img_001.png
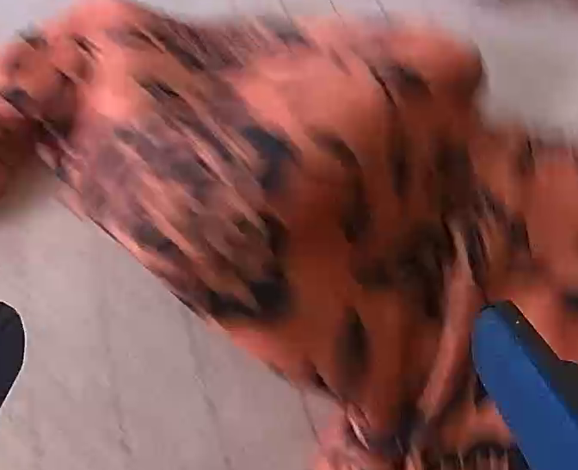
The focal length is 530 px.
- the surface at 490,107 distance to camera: 31.0 cm
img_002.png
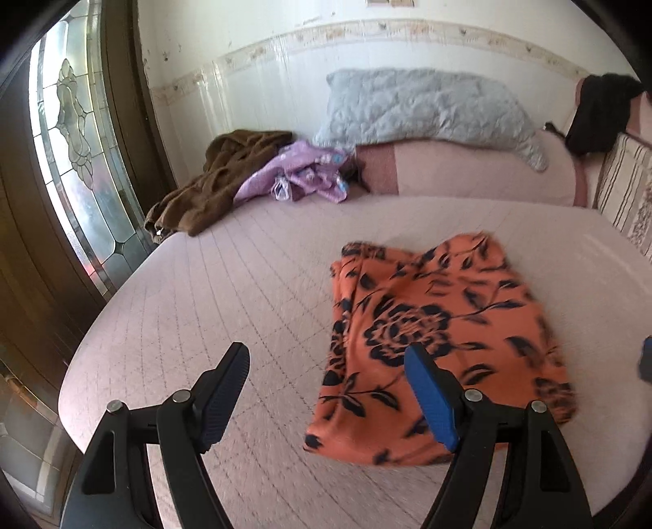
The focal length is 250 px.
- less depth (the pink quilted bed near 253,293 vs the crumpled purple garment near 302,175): the pink quilted bed
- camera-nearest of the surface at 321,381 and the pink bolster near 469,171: the surface at 321,381
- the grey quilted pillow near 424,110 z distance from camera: 44.9 cm
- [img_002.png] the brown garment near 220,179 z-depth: 60.8 cm
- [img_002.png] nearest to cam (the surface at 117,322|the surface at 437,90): the surface at 117,322
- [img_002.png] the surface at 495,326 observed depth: 17.6 cm
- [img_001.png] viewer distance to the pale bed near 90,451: 17.8 cm
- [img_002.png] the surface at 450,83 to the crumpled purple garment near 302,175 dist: 52.5 cm
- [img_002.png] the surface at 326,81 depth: 69.1 cm
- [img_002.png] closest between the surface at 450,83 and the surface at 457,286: the surface at 457,286
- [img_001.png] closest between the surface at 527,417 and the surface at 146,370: the surface at 527,417
